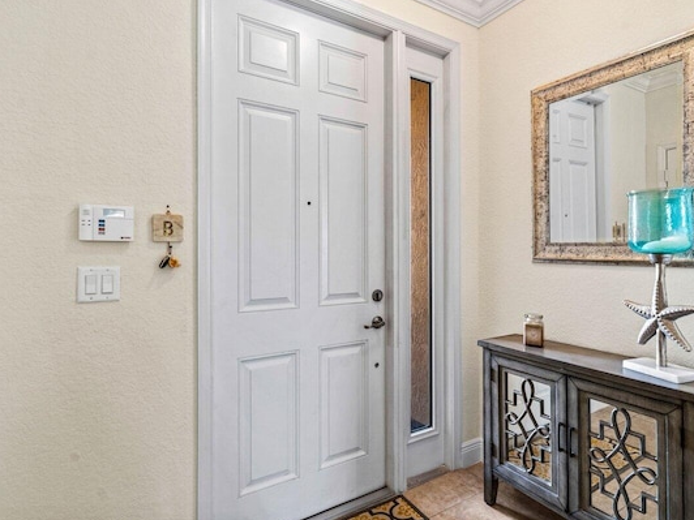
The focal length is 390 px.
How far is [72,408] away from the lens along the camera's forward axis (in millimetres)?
1280

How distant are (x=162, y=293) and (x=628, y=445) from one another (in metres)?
1.72

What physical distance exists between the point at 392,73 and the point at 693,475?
1915 mm

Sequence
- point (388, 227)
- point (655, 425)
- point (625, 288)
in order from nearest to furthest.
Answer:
point (655, 425)
point (625, 288)
point (388, 227)

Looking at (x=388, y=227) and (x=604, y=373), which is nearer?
(x=604, y=373)

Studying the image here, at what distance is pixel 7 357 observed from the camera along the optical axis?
3.93 feet

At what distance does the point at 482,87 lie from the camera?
85.2 inches

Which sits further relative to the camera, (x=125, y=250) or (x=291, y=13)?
(x=291, y=13)

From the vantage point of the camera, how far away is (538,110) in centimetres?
186

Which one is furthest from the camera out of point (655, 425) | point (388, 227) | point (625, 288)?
point (388, 227)

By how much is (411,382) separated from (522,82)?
1.67 metres

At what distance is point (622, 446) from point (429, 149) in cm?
155

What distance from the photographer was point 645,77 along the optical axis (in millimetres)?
1455

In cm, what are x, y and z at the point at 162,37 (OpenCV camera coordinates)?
(-65, -79, 138)

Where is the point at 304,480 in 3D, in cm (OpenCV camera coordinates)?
(-18, 97, 173)

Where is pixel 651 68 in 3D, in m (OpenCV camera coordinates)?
(1.18, -0.74, 1.43)

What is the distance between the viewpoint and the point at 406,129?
1899mm

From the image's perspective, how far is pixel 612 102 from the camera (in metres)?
1.57

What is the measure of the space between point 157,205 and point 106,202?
0.49 ft

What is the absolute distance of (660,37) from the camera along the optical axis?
4.60 feet

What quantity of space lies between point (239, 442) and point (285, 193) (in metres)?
1.04

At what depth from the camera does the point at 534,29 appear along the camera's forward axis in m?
1.88

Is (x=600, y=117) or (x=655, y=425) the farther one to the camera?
(x=600, y=117)
